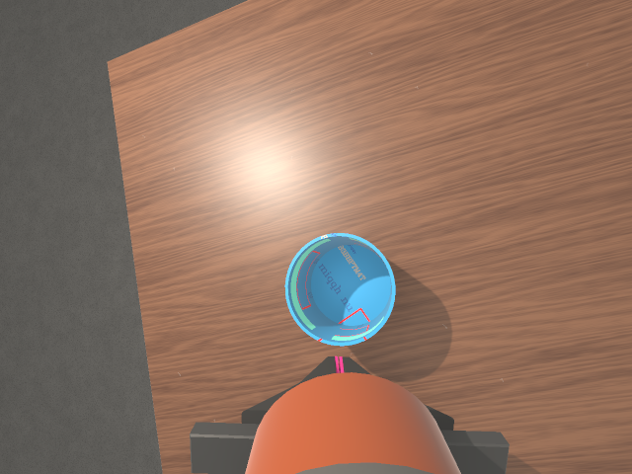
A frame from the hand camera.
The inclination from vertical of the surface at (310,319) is 1°.
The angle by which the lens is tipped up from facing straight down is 15°.
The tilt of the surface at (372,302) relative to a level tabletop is 0°.
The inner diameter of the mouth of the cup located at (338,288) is 76 mm.
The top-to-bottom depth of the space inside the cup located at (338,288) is 60 mm.
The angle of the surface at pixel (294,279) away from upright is 1°.
